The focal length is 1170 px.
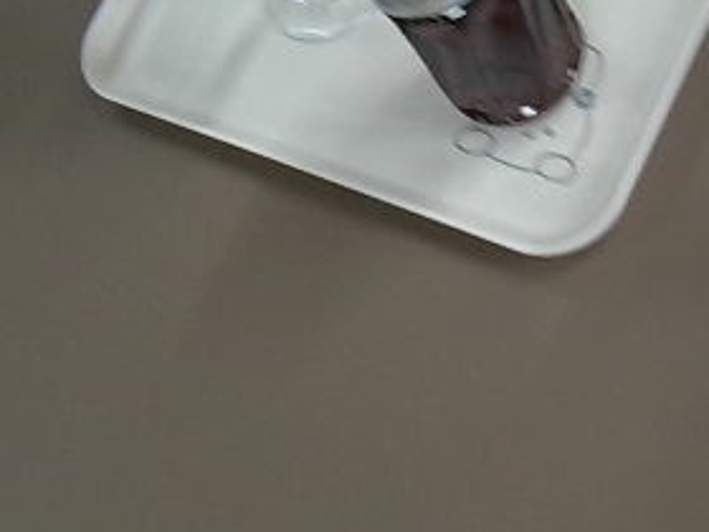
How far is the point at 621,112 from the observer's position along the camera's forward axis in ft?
1.592

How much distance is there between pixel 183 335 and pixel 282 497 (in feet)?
0.312

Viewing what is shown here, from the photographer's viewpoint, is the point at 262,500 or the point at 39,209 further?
the point at 39,209

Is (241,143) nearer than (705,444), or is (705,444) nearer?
(705,444)

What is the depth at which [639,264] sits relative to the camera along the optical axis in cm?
46.2

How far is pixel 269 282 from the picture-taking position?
540mm

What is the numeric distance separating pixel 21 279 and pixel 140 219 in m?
0.072

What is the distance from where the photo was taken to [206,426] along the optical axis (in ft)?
1.741

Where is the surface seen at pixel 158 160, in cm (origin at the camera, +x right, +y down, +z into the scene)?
(-9.5, -5.2, 59.1)

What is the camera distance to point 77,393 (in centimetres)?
56.8

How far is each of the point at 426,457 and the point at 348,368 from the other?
55mm

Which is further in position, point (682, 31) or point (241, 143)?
point (241, 143)

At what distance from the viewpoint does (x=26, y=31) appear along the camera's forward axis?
66.0 centimetres

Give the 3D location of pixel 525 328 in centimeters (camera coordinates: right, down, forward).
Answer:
(7.0, 2.6, 47.6)

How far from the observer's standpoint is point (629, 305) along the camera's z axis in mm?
459

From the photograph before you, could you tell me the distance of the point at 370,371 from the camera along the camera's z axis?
50.2cm

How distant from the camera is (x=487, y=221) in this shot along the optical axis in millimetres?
498

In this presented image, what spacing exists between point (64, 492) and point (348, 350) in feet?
0.498

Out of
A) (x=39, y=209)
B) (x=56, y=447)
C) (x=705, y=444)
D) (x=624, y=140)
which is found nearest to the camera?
(x=705, y=444)

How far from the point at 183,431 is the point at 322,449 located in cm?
7.2

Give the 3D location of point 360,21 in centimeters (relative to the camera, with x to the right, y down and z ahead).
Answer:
(0.3, -11.6, 56.1)

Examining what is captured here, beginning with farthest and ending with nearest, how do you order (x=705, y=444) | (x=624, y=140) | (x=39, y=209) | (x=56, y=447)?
(x=39, y=209)
(x=56, y=447)
(x=624, y=140)
(x=705, y=444)

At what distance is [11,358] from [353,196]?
7.54 inches
